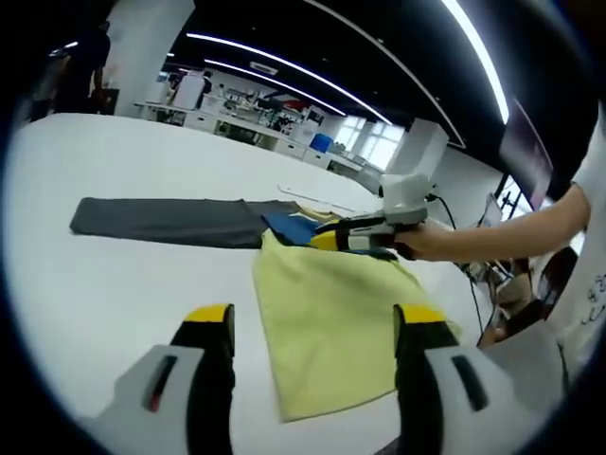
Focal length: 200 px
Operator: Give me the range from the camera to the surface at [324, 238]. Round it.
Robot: 32 centimetres or so.
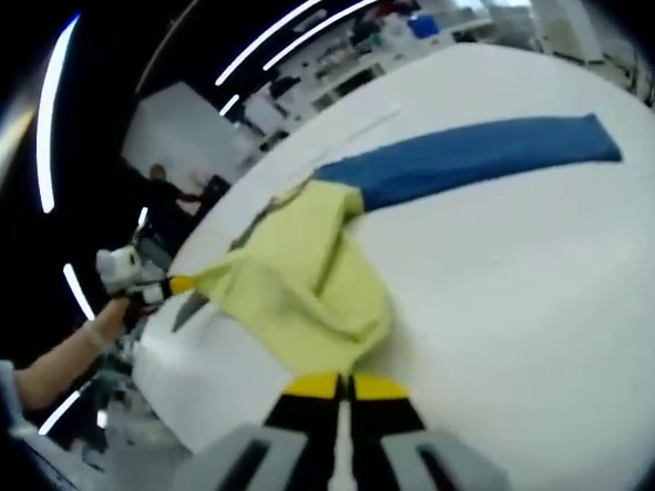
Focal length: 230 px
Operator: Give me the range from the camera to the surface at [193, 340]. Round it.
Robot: 38 centimetres or so.
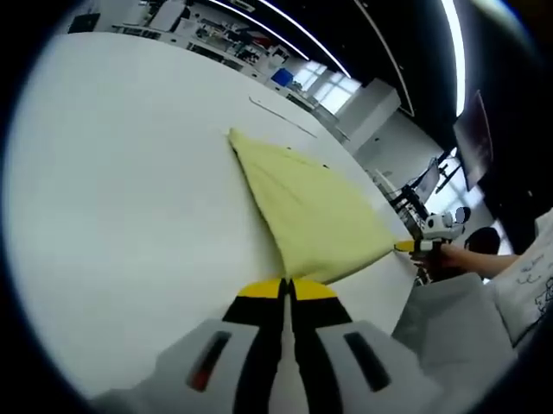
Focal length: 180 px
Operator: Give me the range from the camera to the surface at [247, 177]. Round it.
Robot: 19 centimetres or so.
